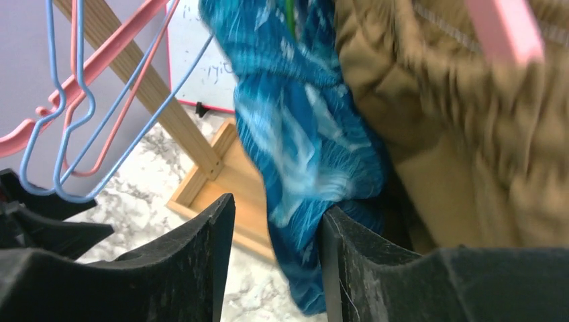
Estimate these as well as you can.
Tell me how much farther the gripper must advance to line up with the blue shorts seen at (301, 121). approx. 14 mm
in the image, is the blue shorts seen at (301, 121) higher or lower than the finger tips higher
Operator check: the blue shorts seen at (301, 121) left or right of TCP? right
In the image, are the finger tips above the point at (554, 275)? yes
